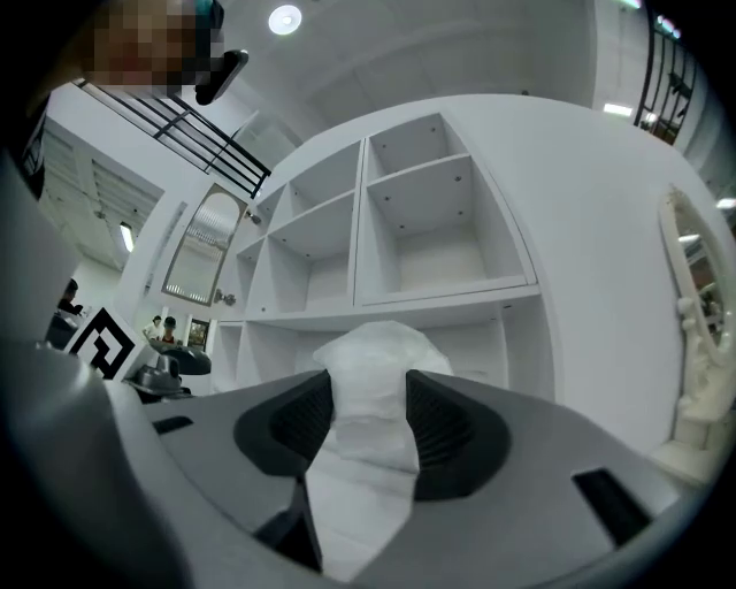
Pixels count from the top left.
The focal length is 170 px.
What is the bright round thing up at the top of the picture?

A ceiling light

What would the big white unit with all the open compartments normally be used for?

Storing or displaying things

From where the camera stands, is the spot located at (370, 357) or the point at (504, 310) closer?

spot located at (370, 357)

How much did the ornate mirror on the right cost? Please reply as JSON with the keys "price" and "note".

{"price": null, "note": "The photo doesn't show what the mirror cost."}

